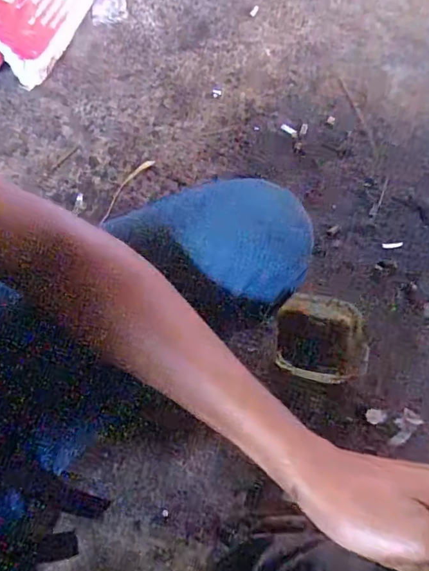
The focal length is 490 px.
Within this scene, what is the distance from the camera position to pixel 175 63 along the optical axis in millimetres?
1185

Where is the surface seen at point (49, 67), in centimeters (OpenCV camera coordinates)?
(-39.1, -51.4, 109.4)

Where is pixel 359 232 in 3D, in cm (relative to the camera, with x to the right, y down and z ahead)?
(28.0, -10.7, 101.8)

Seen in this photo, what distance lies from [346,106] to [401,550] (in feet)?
3.480

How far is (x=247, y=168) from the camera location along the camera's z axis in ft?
3.568

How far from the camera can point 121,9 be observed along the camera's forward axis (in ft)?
4.192

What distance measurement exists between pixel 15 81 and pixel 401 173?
894mm

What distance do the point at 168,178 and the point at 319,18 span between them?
0.632 m

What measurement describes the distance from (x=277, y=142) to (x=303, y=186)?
0.131m

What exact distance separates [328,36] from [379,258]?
2.092ft

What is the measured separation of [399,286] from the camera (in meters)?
0.967

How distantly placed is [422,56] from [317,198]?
0.495m

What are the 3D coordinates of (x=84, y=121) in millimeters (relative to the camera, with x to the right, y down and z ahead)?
(-304, -381, 1090)

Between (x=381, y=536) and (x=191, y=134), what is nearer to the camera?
(x=381, y=536)

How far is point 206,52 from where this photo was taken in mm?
1197

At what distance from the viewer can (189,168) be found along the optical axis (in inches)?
41.56

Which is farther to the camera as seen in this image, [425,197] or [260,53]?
[260,53]

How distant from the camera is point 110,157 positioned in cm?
104.9

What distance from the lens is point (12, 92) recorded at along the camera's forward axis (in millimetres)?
1098

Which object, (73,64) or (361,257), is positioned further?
(73,64)

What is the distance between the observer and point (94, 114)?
109.5 centimetres

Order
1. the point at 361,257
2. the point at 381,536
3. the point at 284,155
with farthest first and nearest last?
the point at 284,155, the point at 361,257, the point at 381,536

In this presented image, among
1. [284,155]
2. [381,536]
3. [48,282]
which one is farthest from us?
[284,155]
